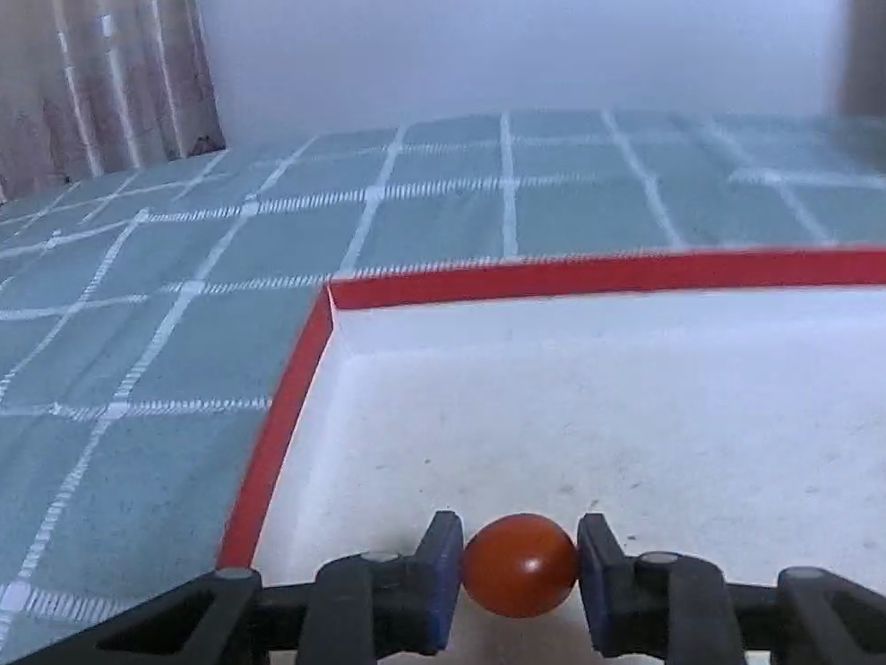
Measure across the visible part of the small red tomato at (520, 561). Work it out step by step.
Real size ≈ 2.3 cm
Opposite edges: (520, 513), (520, 618)
Size in the image = 618 − 513 = 105 px
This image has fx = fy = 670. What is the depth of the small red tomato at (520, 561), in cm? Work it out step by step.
Distance = focal length × real size / size in the image = 670 × 2.3 / 105 = 14.7 cm
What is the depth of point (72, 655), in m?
0.061
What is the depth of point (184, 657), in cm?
6.6
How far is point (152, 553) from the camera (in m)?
0.194
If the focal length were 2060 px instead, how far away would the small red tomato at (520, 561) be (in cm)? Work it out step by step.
Distance = focal length × real size / size in the image = 2060 × 2.3 / 105 = 45.1 cm
